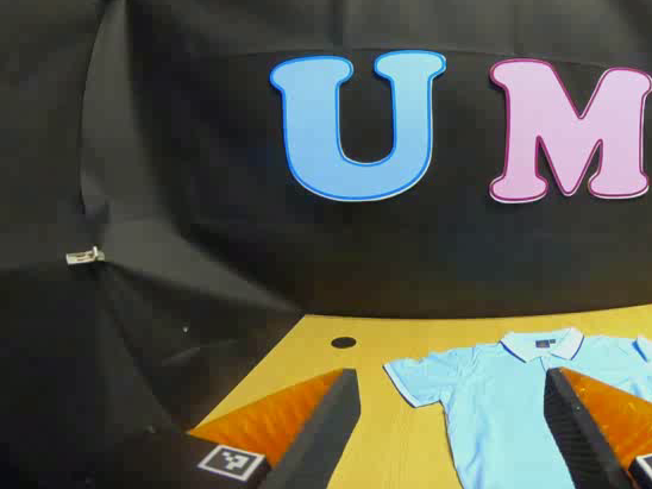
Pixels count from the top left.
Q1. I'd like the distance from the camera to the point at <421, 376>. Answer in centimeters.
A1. 58.3 cm

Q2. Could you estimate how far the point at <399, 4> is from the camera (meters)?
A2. 0.532 m

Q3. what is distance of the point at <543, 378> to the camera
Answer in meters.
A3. 0.497 m

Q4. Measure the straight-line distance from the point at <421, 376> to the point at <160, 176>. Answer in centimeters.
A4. 64.8 cm

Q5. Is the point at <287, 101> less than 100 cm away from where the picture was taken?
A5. yes

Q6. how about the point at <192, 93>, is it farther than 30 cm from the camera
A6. yes

